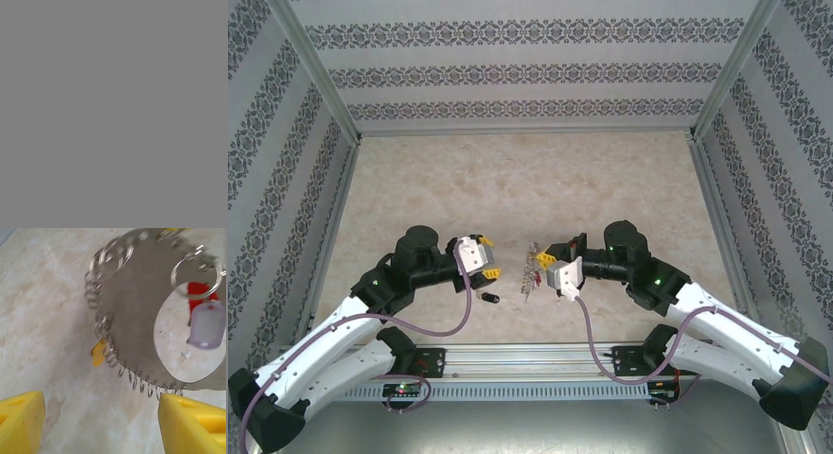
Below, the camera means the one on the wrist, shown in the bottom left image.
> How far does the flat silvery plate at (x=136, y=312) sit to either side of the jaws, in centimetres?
Just about 2.1 centimetres right.
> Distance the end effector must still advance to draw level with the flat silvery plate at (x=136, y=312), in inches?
2.0 inches more.
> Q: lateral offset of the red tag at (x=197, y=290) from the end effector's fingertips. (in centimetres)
Maybe 5.3 centimetres right.
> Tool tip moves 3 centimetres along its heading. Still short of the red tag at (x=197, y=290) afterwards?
yes
